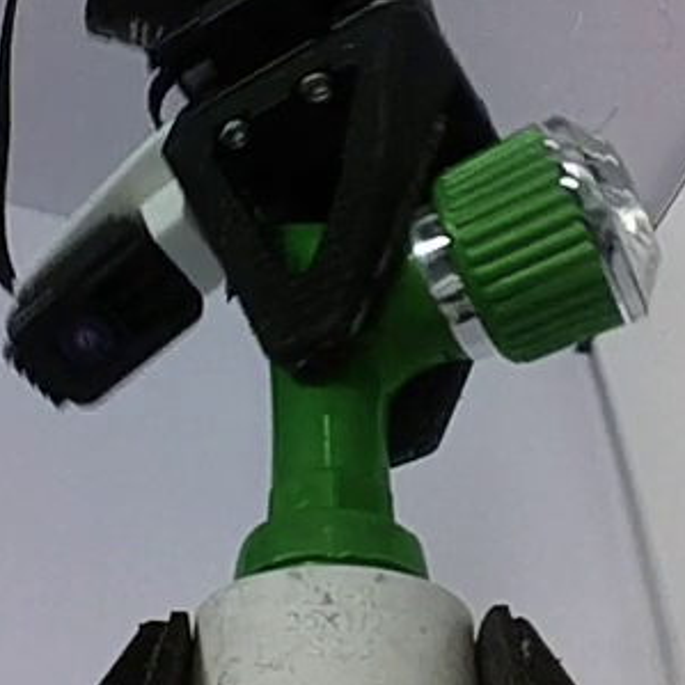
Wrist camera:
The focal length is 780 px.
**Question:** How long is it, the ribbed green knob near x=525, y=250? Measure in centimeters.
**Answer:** About 3.6 cm

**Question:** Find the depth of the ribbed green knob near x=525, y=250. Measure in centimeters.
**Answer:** About 12.3 cm

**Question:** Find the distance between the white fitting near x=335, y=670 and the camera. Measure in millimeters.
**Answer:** About 74 mm

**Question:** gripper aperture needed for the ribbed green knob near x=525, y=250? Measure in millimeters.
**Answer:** About 22 mm

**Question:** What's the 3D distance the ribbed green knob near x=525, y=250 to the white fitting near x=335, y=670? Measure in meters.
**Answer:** About 0.073 m

